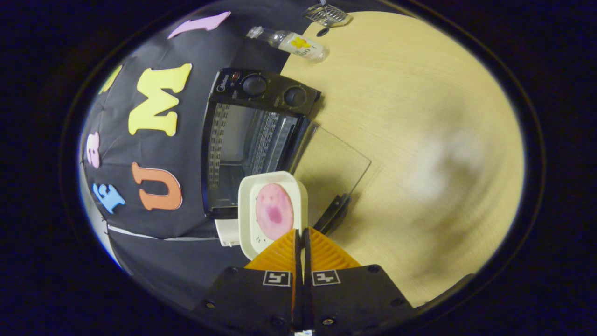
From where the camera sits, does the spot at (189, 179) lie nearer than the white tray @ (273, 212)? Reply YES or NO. NO
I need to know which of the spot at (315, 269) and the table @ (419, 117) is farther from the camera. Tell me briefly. The table @ (419, 117), I'd say.
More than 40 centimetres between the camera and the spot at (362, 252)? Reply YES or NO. NO
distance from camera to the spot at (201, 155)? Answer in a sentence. I'd estimate 22.0 centimetres.
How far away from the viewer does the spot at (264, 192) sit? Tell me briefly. Close to 19.8 centimetres.
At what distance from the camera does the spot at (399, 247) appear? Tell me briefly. About 13.9 centimetres.
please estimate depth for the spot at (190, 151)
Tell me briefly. Maybe 51.6 centimetres.
